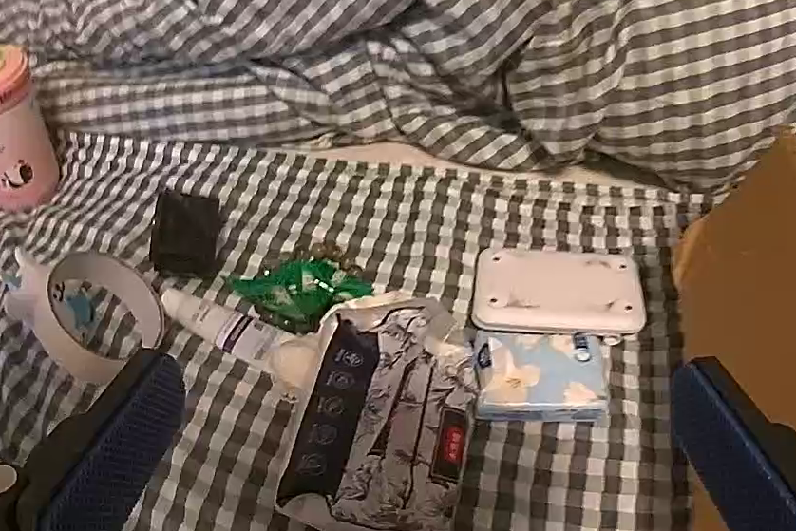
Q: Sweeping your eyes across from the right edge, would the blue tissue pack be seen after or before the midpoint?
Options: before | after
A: before
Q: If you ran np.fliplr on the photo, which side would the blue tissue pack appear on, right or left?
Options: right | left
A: left
